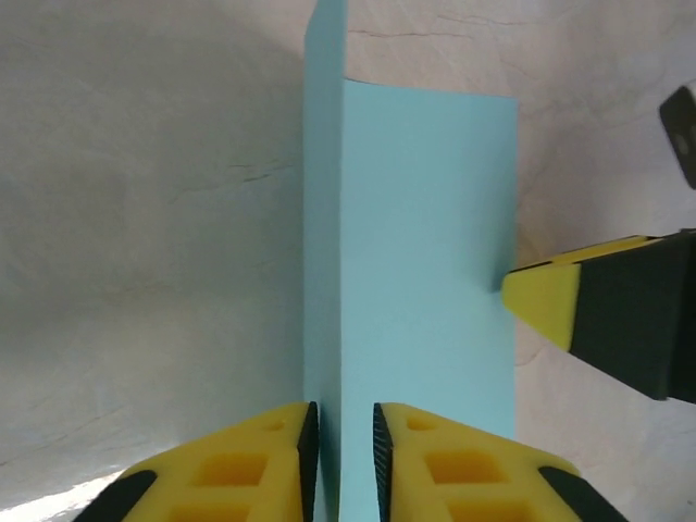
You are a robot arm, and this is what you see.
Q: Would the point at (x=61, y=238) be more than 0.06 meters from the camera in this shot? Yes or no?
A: Yes
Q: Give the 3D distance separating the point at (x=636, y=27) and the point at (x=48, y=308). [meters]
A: Approximately 0.318 meters
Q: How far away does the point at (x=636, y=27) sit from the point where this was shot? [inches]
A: Approximately 9.7 inches
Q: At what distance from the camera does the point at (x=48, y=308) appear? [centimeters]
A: Approximately 11.0 centimeters
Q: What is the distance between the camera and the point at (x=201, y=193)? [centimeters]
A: Approximately 12.7 centimeters
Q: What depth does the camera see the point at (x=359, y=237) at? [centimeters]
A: Approximately 15.5 centimeters
